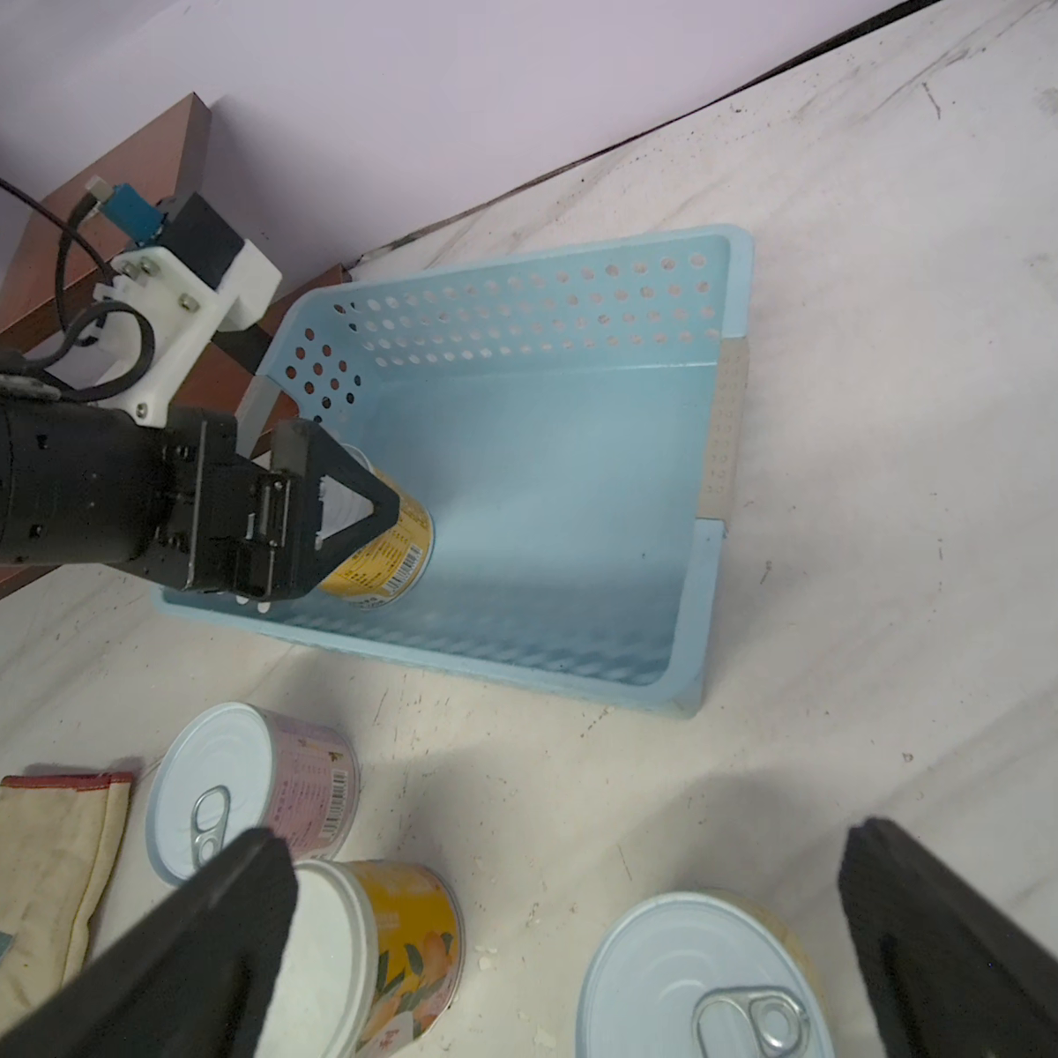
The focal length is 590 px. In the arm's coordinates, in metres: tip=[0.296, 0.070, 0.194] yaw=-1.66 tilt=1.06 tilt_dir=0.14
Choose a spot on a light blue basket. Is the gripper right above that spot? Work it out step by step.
Light blue basket: pixel (538, 383)
Spot straight below the gripper: (732, 888)
Gap right in the image ≈ -0.089 m
Gap up in the image ≈ 0.272 m
Image right, in the arm's axes = (cos(yaw), sin(yaw)) = (cos(-1.66), sin(-1.66)) = (-0.089, -0.996)
Image up, in the arm's axes = (-sin(yaw), cos(yaw)) = (0.996, -0.089)
Move = gap right * image right + gap up * image up = -0.089 * (-0.089, -0.996) + 0.272 * (0.996, -0.089) = (0.279, 0.064) m
Target = tip + move = (0.296, 0.070) + (0.279, 0.064) = (0.575, 0.134) m
Distance to move = sqrt(0.279^2 + 0.064^2) = 0.286 m
Lined up (within 0.02 m)? 0.286 >= 0.02, so no
